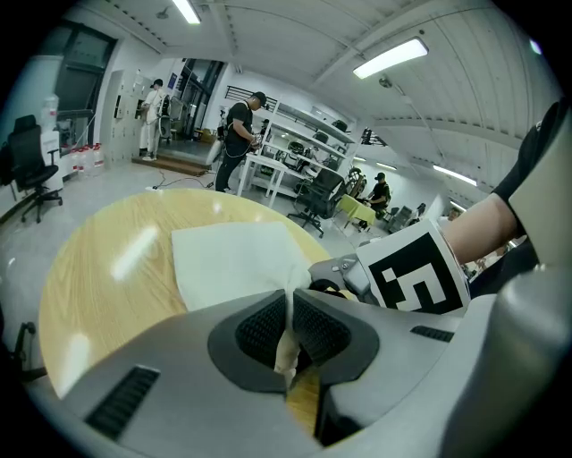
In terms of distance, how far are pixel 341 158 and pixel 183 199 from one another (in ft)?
12.996

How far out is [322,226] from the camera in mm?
2717

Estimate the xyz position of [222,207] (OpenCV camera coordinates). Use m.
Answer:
(-0.193, -0.057, 0.385)

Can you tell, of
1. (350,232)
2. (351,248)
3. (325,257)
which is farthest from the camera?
(350,232)

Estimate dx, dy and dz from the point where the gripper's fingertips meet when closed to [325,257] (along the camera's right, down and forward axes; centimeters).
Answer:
(10.3, 3.6, 26.3)

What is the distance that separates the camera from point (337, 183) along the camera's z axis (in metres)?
2.521

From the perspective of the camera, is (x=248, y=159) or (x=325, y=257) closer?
(x=325, y=257)

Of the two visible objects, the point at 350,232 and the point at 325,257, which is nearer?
the point at 325,257

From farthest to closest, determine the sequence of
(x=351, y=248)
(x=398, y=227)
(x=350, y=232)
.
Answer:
(x=398, y=227) > (x=350, y=232) > (x=351, y=248)

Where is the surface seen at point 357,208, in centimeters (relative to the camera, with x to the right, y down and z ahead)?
(164.1, -39.4, 290.8)

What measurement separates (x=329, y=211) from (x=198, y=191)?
1.837 m

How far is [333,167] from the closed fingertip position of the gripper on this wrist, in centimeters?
370.3

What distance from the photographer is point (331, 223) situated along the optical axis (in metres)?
3.095

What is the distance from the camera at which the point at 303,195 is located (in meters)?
2.094

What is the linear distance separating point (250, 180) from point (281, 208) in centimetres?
94.4

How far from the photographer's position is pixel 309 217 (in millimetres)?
2290

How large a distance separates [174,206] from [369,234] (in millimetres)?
4288

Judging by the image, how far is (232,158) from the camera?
171.0 centimetres

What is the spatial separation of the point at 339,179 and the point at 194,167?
3093mm

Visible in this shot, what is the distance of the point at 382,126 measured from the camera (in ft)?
8.943

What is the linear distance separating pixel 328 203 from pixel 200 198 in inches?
72.32

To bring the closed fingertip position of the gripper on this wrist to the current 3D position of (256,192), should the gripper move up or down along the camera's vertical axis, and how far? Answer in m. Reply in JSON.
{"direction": "up", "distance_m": 0.782}

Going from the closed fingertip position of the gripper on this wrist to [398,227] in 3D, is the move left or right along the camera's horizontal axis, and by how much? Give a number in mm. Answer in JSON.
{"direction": "right", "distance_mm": 4776}

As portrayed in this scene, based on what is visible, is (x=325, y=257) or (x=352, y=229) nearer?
(x=325, y=257)

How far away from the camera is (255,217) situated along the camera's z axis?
410 millimetres

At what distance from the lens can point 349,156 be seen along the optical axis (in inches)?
125.96

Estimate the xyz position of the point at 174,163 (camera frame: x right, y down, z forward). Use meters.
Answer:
(-2.500, -1.397, 2.341)
